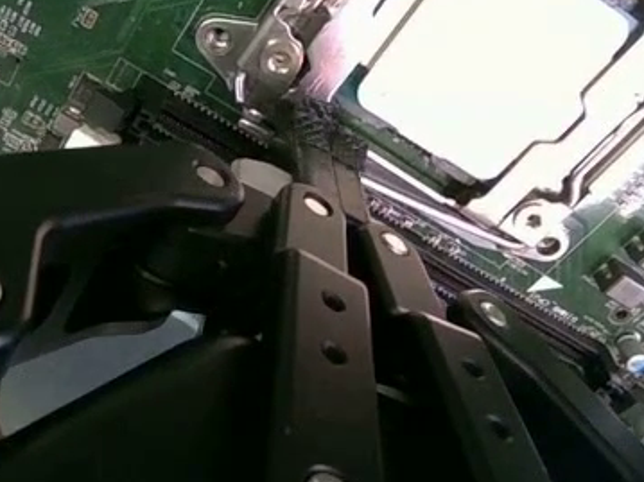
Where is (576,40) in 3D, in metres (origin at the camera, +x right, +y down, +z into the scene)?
(0.050, -0.039, 0.141)

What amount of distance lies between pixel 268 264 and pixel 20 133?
0.086m

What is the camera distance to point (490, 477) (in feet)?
0.254

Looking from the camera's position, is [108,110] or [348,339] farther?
[108,110]

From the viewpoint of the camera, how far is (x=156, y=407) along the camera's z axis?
74 millimetres

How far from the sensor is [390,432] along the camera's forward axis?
8.9cm

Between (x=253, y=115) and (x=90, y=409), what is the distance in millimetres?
95

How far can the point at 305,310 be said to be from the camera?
88 mm

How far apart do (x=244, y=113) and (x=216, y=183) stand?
50 millimetres

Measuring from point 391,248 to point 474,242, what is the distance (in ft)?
0.191

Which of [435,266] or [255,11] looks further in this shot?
[435,266]

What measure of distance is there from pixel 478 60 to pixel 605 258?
69 mm

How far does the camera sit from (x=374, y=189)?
0.165 metres

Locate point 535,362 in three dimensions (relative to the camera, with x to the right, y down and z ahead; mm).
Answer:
(32, 18, 112)

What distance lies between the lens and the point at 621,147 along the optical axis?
0.160 meters

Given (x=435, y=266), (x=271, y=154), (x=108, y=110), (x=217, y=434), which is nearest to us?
(x=217, y=434)

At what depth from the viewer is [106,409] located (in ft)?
0.232

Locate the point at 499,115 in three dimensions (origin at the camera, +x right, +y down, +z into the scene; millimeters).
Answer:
(37, -26, 151)

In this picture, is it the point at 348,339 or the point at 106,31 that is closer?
the point at 348,339

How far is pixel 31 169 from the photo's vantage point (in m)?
0.089

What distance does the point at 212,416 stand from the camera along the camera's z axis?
3.01 inches

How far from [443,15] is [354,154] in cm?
3.3

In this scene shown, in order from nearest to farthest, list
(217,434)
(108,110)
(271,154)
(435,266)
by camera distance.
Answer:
(217,434) → (108,110) → (271,154) → (435,266)
